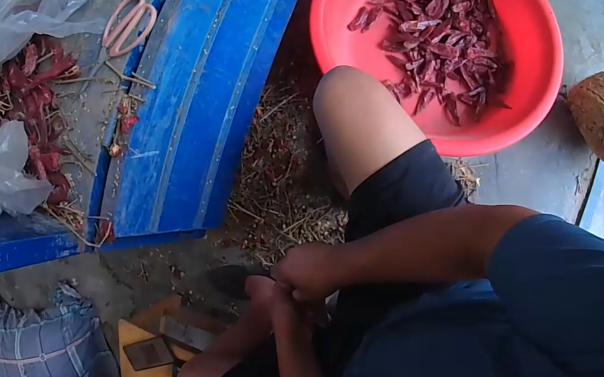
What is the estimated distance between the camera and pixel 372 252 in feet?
1.39

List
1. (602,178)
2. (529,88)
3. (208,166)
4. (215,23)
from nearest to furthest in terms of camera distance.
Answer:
(215,23)
(208,166)
(529,88)
(602,178)

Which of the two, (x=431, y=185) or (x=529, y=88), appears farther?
(x=529, y=88)

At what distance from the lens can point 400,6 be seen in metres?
0.89

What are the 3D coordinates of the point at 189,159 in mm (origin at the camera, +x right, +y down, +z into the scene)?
(-195, -52, 578)

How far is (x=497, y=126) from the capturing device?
2.562 feet

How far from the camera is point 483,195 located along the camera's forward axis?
0.89 metres

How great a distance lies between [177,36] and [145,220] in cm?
28.8

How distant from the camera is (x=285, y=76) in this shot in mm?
956

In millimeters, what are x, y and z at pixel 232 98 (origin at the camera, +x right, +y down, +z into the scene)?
(-135, -175, 648)

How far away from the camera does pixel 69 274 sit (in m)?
1.18

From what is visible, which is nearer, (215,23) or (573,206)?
(215,23)

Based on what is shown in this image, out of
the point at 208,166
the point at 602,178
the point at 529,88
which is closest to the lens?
the point at 208,166

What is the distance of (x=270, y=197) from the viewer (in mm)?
985

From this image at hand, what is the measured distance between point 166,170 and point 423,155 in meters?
0.40

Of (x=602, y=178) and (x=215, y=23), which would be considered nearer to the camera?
(x=215, y=23)

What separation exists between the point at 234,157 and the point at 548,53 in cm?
81.5

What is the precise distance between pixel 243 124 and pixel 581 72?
1.08 metres

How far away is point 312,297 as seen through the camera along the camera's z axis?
0.51 metres

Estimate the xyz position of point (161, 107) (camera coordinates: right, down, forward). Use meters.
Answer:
(-0.211, -0.124, 0.481)

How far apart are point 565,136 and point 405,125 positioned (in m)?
0.78

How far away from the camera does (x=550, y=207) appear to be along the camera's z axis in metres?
0.86

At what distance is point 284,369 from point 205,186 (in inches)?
14.39
